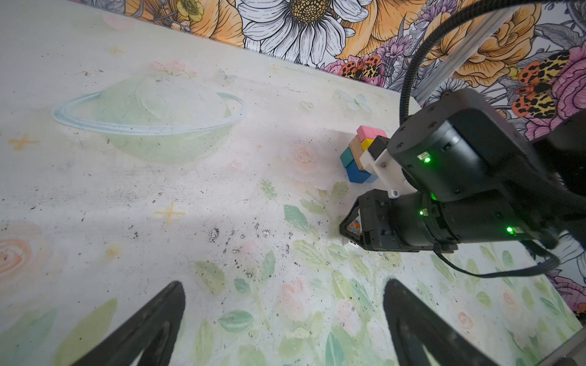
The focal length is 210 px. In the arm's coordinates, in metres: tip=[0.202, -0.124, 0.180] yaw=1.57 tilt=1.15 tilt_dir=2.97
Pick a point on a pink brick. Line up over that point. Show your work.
Pink brick: pixel (367, 132)
Spot straight below the gripper: (228, 323)
Error right in the picture ≈ 0.200 m
Error up in the picture ≈ 0.275 m
Picture right, in the arm's axes = (cos(yaw), sin(yaw)) = (cos(1.57), sin(1.57)) = (0.001, 1.000)
Picture up, in the arm's axes = (-sin(yaw), cos(yaw)) = (-1.000, 0.001)
Move = error right × picture right + error up × picture up = 0.200 × (0.001, 1.000) + 0.275 × (-1.000, 0.001) = (-0.275, 0.200) m
Goal = tip + move = (0.202, -0.124) + (-0.275, 0.200) = (-0.073, 0.076) m
Distance to move = √((-0.275)² + 0.200²) = 0.340 m
Lined up before moving (within 0.02 m)? 0.340 ≥ 0.02, so no
